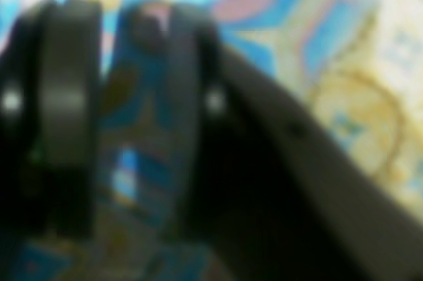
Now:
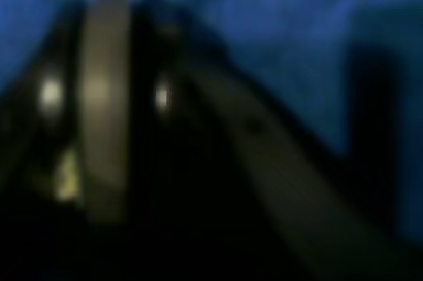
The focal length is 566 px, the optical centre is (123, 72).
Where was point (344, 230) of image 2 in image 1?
on the gripper
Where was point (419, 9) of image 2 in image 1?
out of view
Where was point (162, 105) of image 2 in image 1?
on the gripper
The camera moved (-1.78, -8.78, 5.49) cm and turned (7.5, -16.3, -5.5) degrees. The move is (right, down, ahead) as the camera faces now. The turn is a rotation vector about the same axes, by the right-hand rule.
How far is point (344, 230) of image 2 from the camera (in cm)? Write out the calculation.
In image 1: it moves with the camera, so can't triangulate
Depth ≈ 6.3 cm
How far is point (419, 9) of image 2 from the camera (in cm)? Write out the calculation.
In image 1: out of view, so can't triangulate
Depth ≈ 9.9 cm
